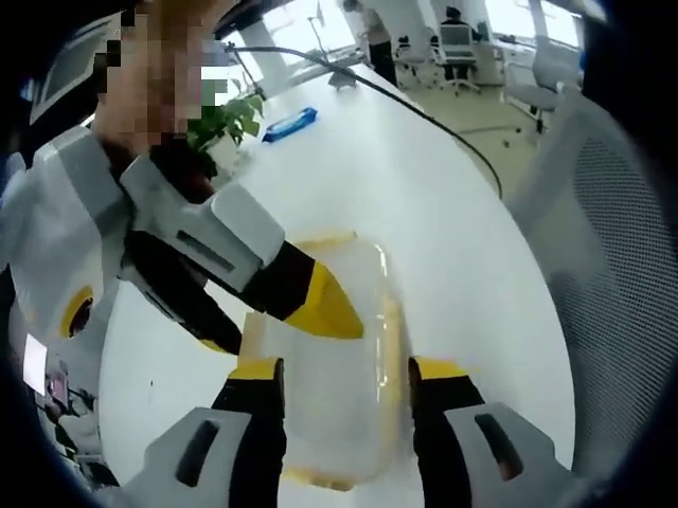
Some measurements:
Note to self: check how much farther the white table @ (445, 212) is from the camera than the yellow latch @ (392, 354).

6.6 centimeters

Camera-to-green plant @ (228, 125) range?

47.3 centimeters

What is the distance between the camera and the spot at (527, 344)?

13.7 centimeters

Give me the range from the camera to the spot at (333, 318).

9.9 centimeters

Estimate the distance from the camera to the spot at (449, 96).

211.1 centimeters

